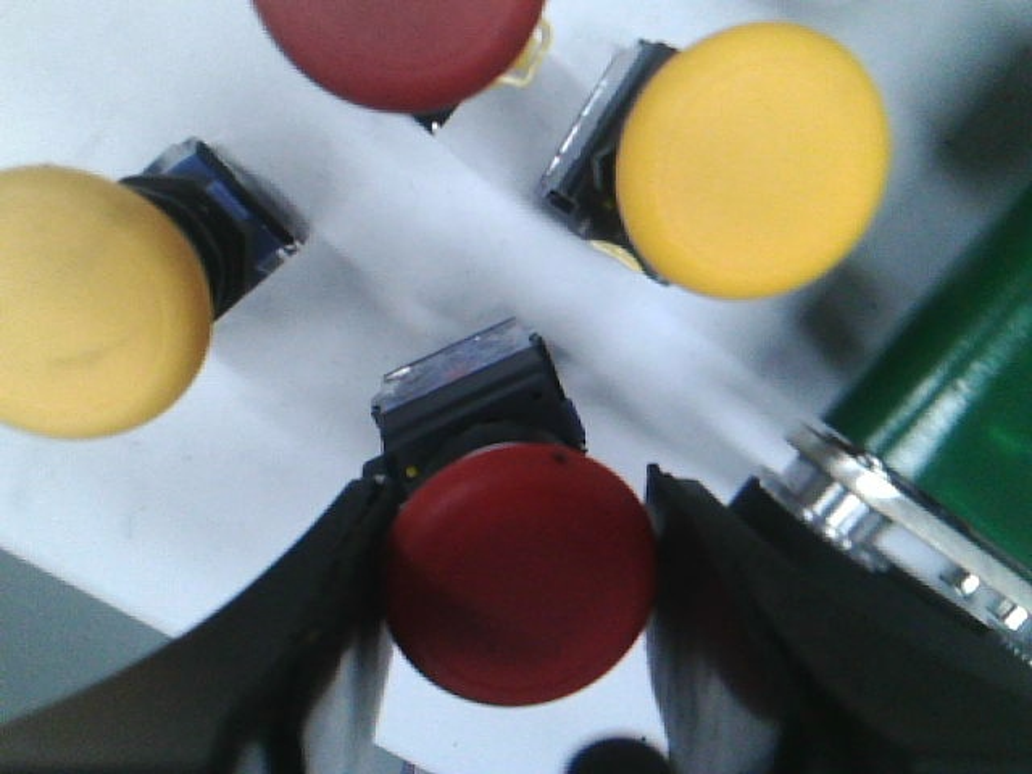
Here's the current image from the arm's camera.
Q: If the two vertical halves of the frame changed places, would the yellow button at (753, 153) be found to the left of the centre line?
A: yes
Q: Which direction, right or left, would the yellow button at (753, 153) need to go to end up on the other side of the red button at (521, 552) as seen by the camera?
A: left
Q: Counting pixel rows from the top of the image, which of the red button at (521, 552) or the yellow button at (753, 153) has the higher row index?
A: the red button
